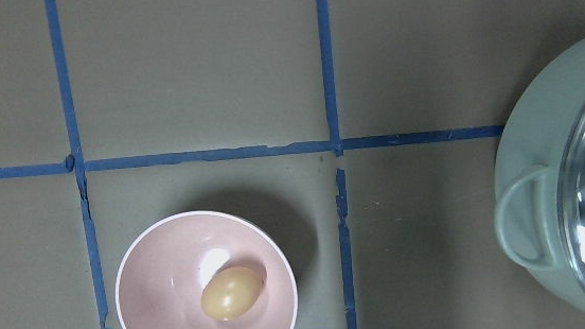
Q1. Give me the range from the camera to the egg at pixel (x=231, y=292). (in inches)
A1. 17.1

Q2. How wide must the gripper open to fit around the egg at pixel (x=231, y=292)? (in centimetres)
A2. 4.5

